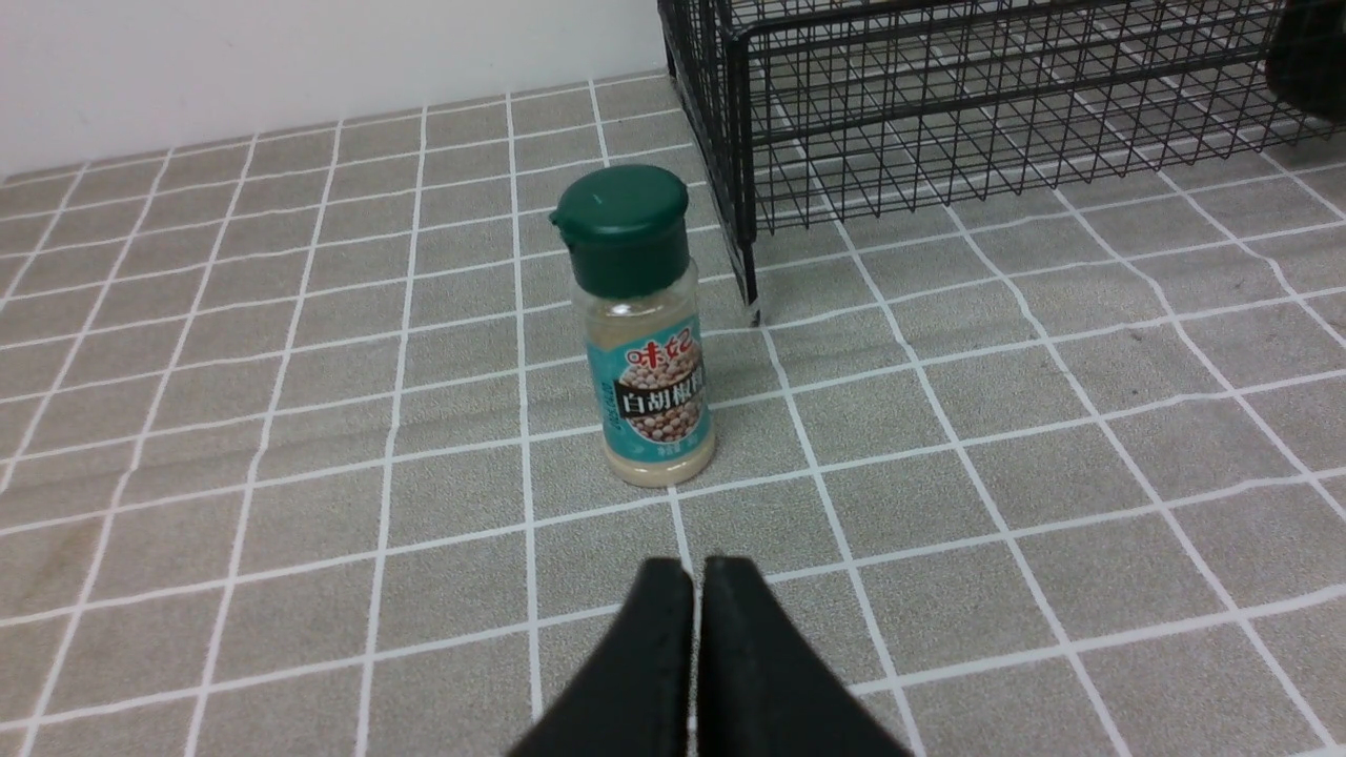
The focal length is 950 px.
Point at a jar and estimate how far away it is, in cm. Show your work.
Pixel: (618, 213)
Edges: (584, 333), (697, 319)
Size in pixels = sqrt((697 - 584)^2 + (333 - 319)^2) = 114 px
Actual size ≈ 3.3 cm
Distance = focal length * actual size / size in pixels = 950 * 3.3 / 114 = 27.5 cm
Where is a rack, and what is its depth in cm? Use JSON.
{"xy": [848, 87], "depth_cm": 46.9}
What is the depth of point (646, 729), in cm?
7.7
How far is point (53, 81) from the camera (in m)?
0.50
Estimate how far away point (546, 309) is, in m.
0.40
